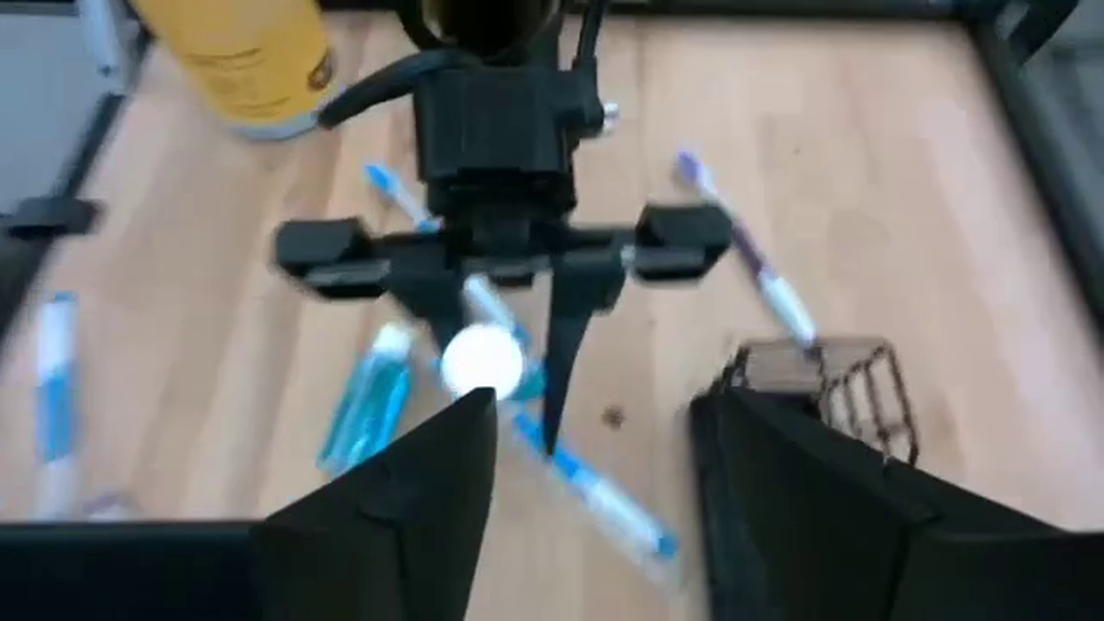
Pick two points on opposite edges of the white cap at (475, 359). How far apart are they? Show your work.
Real span ≈ 2.2 cm
Opposite edges: (443, 355), (523, 365)
Span in the image = √((523 - 443)² + (365 - 355)²) = 81 px
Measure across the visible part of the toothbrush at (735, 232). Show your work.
Real span ≈ 17.1 cm
Opposite edges: (678, 152), (815, 344)
Span in the image = √((815 - 678)² + (344 - 152)²) = 236 px
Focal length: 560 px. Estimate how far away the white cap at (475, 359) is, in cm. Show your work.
Depth = focal length · real span / span in the image = 560 · 2.2 / 81 = 15.2 cm
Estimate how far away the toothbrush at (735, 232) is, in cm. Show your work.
Depth = focal length · real span / span in the image = 560 · 17.1 / 236 = 40.6 cm
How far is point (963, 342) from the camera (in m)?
0.370
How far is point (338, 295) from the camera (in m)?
0.247
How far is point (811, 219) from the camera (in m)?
0.411
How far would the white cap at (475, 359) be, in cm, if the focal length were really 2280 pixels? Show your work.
Depth = focal length · real span / span in the image = 2280 · 2.2 / 81 = 61.9 cm
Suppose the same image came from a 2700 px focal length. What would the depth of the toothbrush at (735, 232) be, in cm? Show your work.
Depth = focal length · real span / span in the image = 2700 · 17.1 / 236 = 195.6 cm
